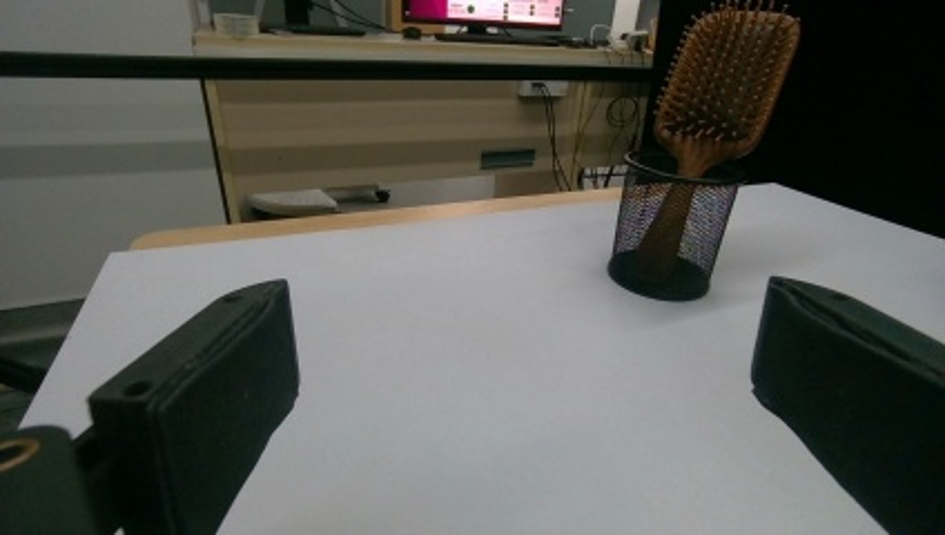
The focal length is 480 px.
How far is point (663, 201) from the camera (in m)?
0.346
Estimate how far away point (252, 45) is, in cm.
120.6
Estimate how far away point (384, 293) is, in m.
0.360
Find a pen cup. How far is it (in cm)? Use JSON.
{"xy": [674, 206], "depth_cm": 34.4}
